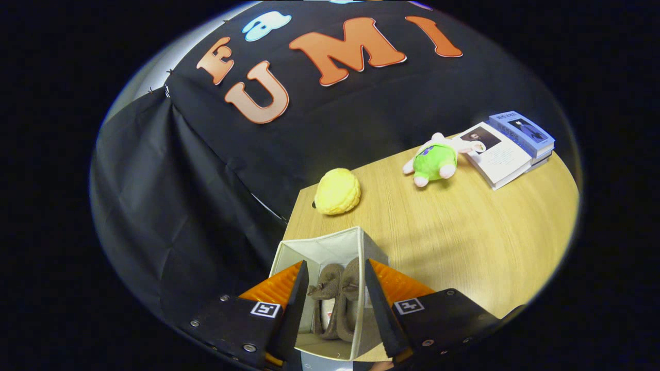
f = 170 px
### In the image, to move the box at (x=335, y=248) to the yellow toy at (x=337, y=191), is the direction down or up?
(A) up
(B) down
A

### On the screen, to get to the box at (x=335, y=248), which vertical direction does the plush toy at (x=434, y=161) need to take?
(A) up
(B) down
B

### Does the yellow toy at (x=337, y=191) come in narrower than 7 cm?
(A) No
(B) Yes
A

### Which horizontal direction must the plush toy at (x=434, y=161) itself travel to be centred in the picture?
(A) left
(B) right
A

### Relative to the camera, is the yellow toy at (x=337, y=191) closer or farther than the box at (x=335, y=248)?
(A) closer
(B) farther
B

